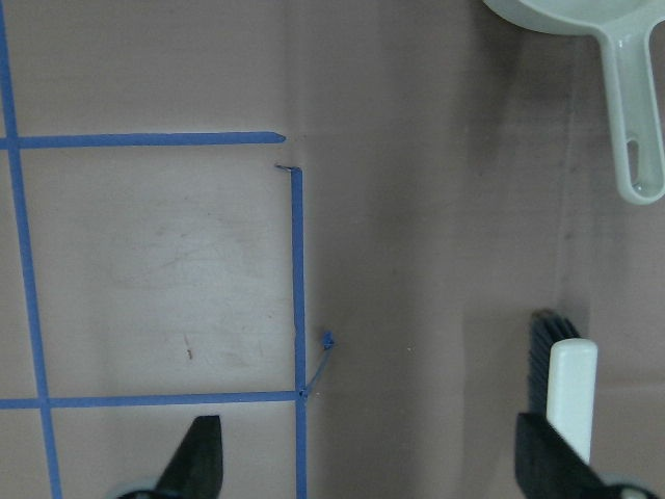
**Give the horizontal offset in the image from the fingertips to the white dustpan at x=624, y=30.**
7.9 inches right

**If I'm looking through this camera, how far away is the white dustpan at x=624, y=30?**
13.9 inches

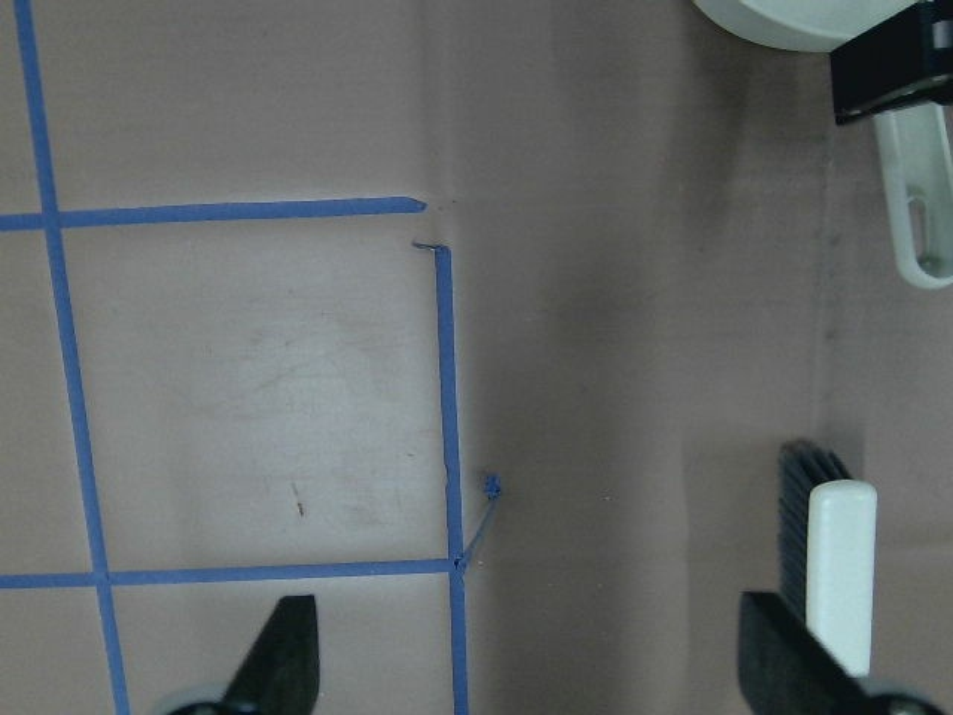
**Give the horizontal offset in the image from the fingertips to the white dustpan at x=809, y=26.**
7.0 inches right

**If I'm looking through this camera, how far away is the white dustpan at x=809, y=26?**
15.8 inches

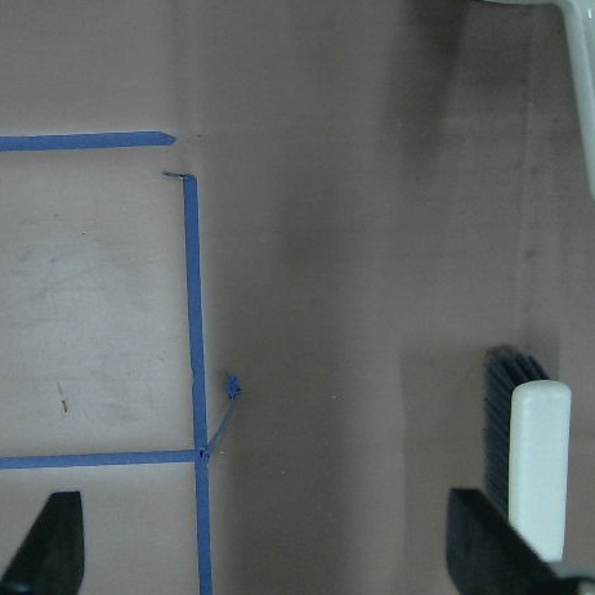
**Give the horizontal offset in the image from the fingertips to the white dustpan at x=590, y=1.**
7.9 inches right

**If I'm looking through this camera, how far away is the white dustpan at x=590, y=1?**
13.7 inches

